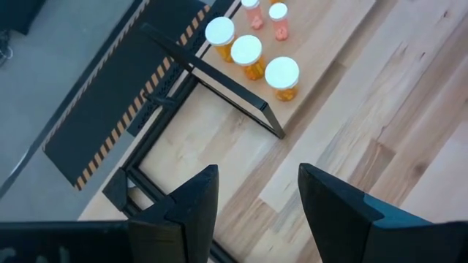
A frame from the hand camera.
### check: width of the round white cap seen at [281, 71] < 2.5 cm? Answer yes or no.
No.

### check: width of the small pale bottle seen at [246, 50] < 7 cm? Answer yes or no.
Yes.

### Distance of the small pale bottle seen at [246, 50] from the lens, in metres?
Maybe 0.336 m.

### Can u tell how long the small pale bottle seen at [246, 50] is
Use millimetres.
close to 72 mm

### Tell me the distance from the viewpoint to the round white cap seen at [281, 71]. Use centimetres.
It's 31.6 cm away.

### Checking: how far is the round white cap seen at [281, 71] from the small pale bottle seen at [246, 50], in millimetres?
Just about 62 mm.

